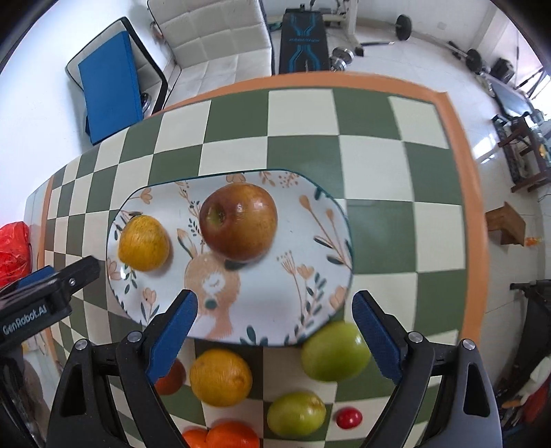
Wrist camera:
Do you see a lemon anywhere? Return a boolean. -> True
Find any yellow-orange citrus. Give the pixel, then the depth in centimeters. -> x=144, y=242, 16.8 cm
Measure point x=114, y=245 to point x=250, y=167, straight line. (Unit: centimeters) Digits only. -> 19.3
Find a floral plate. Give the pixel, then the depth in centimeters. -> x=320, y=241, 18.7 cm
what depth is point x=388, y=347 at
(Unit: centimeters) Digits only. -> 6.7
